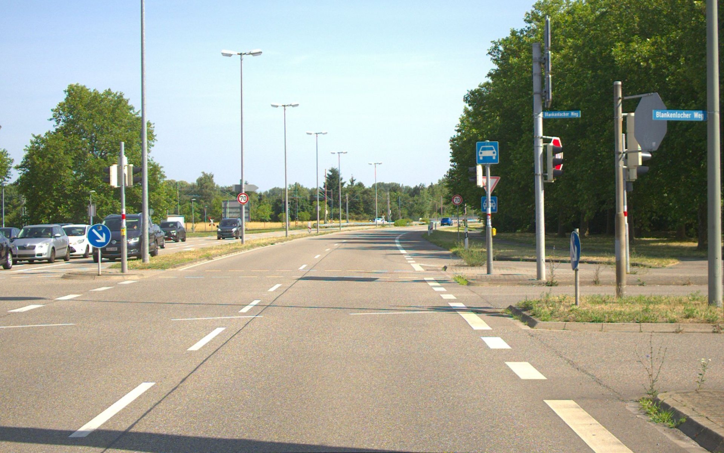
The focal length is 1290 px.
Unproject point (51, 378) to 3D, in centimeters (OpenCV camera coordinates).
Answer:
(-296, 149, 1243)

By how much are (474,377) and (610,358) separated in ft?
7.97

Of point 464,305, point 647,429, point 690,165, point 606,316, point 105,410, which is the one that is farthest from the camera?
point 690,165

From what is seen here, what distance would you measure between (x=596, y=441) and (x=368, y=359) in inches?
211

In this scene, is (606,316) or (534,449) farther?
(606,316)

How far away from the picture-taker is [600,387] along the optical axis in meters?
12.0

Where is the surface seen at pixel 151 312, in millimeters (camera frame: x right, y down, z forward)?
(-3378, 1453, 20967)

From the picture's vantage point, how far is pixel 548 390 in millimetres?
11743

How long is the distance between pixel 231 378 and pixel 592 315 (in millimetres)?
7286

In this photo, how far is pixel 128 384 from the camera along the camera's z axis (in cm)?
1206

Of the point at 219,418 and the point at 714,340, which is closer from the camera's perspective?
the point at 219,418

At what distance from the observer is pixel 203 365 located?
13409 mm

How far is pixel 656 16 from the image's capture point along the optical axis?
5991 cm

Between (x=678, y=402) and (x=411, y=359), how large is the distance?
13.9 ft

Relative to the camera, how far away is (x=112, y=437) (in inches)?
356

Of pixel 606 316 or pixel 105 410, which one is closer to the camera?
pixel 105 410

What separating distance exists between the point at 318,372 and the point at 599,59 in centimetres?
5311

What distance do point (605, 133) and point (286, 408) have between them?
177 feet

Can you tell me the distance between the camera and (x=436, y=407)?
1069cm

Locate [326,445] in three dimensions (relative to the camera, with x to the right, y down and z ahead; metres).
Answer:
(-0.23, 1.52, 8.87)

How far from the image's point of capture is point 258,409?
1049 centimetres

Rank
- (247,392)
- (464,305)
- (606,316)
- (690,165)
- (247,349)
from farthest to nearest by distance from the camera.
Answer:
(690,165) > (464,305) > (606,316) > (247,349) > (247,392)

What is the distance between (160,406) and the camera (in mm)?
10564
